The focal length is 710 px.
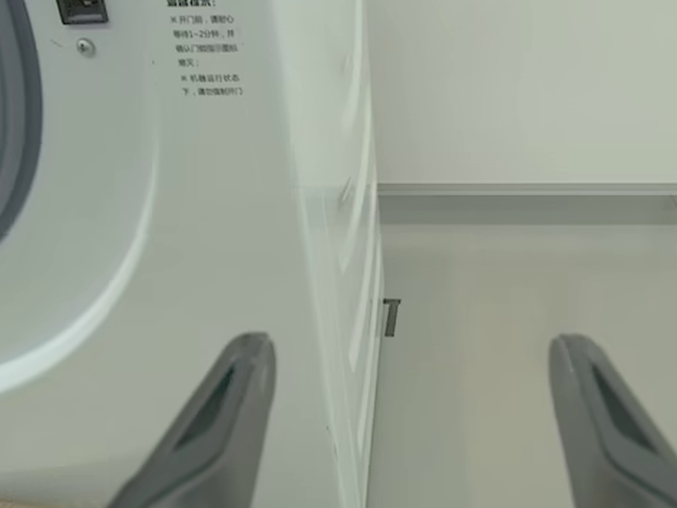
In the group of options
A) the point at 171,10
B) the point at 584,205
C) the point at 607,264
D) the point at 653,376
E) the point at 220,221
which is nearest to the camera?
the point at 171,10

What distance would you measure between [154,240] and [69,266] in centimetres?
6.5

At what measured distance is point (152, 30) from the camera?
11.96 inches

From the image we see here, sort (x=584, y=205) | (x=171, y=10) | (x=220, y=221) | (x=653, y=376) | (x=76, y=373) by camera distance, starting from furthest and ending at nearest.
(x=584, y=205)
(x=653, y=376)
(x=76, y=373)
(x=220, y=221)
(x=171, y=10)

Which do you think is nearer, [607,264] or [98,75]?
[98,75]

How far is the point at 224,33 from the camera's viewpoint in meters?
0.30

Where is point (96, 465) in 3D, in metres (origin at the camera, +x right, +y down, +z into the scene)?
(-0.154, 0.135, 0.453)

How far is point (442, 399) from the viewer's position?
0.71 meters

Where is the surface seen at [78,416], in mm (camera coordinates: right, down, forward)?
(-156, 98, 429)

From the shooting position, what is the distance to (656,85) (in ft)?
2.83

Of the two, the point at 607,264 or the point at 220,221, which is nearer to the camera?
the point at 220,221

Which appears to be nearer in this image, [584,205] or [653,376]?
[653,376]

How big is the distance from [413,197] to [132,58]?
0.78 m

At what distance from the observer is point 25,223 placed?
0.38m

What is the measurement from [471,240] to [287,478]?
0.59 m

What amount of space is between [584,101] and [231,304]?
0.66m

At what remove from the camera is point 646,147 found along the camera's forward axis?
90.9 centimetres

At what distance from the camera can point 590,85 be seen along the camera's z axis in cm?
87.3

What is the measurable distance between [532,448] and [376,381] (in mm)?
170

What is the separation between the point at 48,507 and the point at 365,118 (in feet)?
1.30

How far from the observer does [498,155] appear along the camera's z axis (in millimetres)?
942

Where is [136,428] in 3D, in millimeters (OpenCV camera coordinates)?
(-122, 106, 432)

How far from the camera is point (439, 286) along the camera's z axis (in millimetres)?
880
